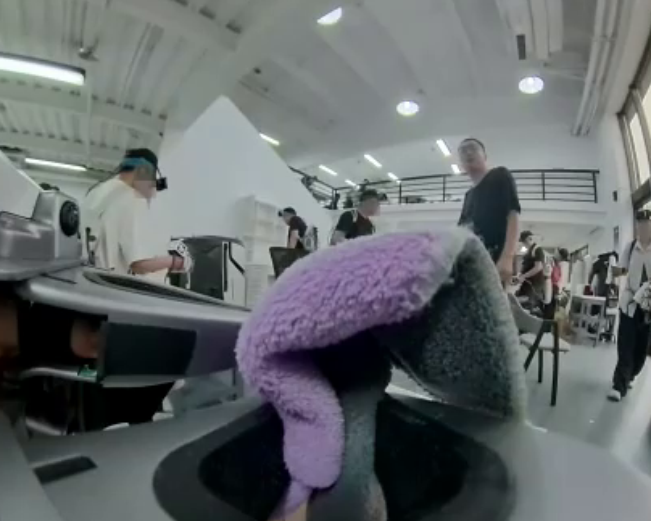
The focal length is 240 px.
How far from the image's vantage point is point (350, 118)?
5.280m

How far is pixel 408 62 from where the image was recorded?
3.548 m

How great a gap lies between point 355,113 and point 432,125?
1.784m

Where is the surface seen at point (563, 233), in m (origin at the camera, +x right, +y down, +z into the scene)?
(4.758, -0.623, 3.667)

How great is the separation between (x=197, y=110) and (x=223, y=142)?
1344 millimetres

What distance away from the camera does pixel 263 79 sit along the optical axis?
14.255 feet

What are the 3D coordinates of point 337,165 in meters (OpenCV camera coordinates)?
(0.309, -2.559, 6.331)

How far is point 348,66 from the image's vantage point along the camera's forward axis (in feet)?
12.466

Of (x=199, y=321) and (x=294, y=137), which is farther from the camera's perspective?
(x=294, y=137)

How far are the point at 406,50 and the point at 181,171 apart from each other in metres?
4.055

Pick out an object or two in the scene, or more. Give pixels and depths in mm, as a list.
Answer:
- purple cloth (353, 313): 57 mm

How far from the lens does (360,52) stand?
3.508 m

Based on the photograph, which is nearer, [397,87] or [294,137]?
[397,87]

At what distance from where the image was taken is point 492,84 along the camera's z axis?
347.7 cm

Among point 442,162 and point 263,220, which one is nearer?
point 263,220

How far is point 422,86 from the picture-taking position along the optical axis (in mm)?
4050

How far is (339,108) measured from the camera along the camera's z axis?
5015mm

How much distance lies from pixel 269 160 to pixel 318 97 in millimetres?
1812
